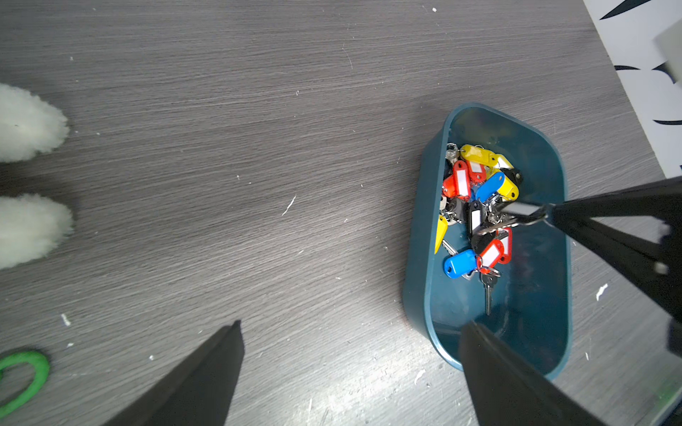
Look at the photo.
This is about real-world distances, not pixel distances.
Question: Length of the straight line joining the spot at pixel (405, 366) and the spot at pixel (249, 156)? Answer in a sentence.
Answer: Between the spot at pixel (405, 366) and the spot at pixel (249, 156), the distance is 258 mm.

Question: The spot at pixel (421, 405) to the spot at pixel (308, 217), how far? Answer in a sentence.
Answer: The straight-line distance between the spot at pixel (421, 405) and the spot at pixel (308, 217) is 213 mm.

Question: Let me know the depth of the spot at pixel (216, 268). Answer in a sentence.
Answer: The spot at pixel (216, 268) appears at a camera distance of 217 mm.

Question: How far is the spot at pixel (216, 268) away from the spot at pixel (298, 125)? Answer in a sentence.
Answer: The 3D distance between the spot at pixel (216, 268) and the spot at pixel (298, 125) comes to 160 mm.

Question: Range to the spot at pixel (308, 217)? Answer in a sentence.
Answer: The camera is separated from the spot at pixel (308, 217) by 249 mm.

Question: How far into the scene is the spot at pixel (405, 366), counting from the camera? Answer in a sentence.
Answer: The spot at pixel (405, 366) sits 245 mm from the camera.

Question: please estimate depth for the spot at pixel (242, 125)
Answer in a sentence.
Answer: The photo places the spot at pixel (242, 125) at a depth of 249 mm.

